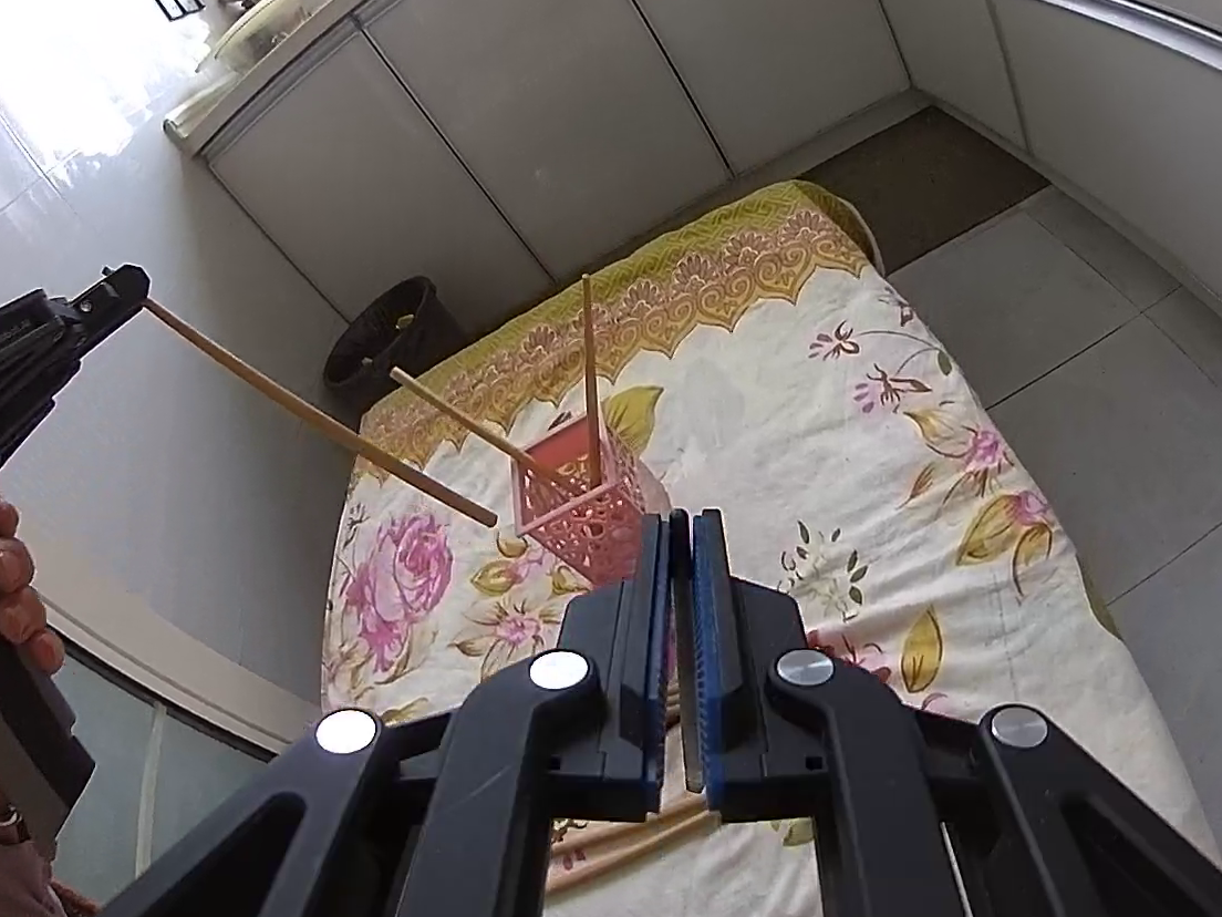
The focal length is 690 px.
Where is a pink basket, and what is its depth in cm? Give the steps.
Pixel: (597, 529)
Endpoints: (516, 513), (642, 493)
Size in the image = √((642 - 516)² + (513 - 493)²) = 128 px
Real size ≈ 8.5 cm
Distance from the camera = focal length · real size / size in the image = 690 · 8.5 / 128 = 45.8 cm
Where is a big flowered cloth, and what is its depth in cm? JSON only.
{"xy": [769, 374], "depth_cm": 55.0}
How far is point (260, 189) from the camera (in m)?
1.06
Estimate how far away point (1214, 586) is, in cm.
50.2
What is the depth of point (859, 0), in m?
1.09
